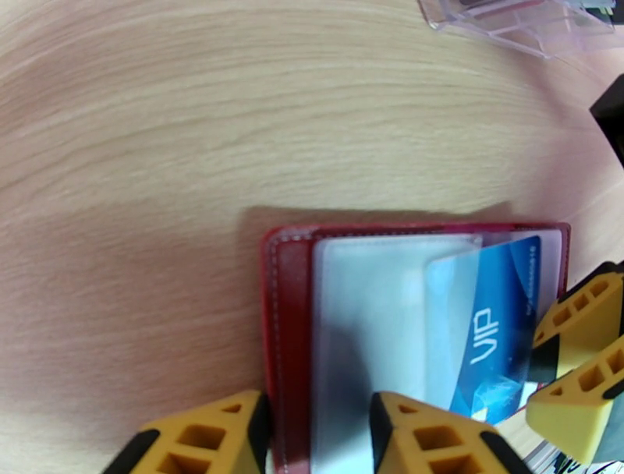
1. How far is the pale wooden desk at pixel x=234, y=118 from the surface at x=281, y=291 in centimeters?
4.7
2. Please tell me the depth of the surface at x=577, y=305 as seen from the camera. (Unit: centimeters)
11.0
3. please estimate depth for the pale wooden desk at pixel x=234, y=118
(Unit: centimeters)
8.0
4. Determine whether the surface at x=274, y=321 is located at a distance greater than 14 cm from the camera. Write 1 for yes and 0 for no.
0
